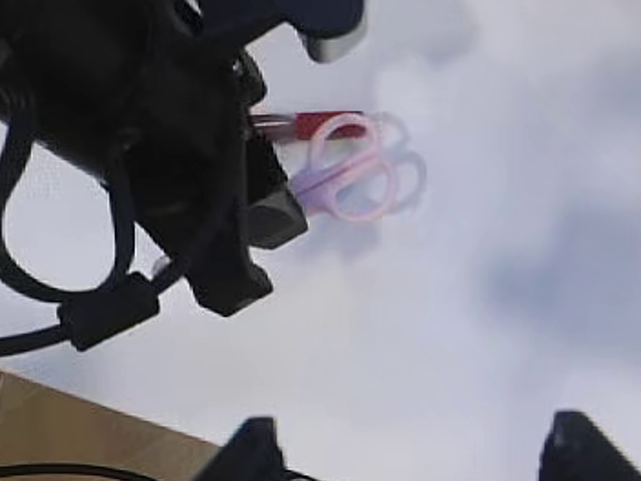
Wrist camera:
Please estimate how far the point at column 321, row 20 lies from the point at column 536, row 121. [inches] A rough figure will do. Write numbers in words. seven inches
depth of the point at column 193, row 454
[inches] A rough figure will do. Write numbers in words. fifty inches
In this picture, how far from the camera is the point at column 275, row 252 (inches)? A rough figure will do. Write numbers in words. eighteen inches
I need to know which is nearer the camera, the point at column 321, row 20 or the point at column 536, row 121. the point at column 321, row 20
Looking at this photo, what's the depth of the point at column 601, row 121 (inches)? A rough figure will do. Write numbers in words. sixteen inches
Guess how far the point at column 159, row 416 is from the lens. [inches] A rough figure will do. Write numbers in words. eighteen inches
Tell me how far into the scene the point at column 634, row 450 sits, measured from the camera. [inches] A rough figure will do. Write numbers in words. fourteen inches
